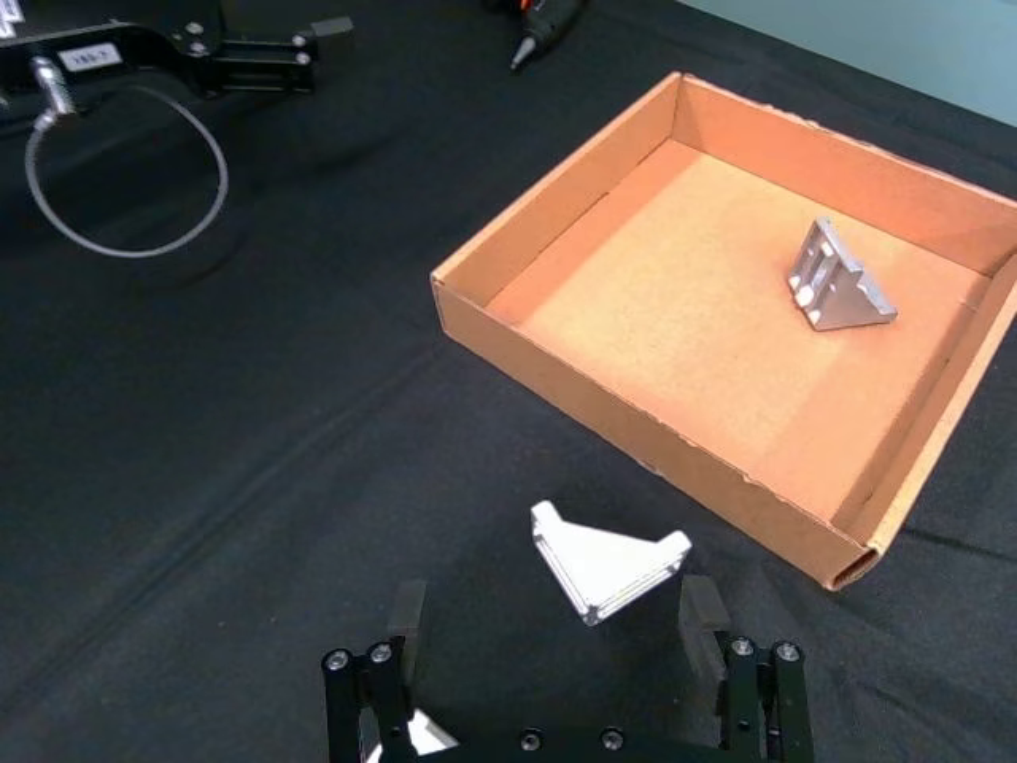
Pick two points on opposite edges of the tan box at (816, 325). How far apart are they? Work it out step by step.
Actual span ≈ 20.3 cm
Edges: (568, 160), (957, 419)
Span in pixels = sqrt((957 - 568)^2 + (419 - 160)^2) = 467 px
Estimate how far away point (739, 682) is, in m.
0.127
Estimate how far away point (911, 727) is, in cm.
20.7
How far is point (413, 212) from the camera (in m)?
0.356
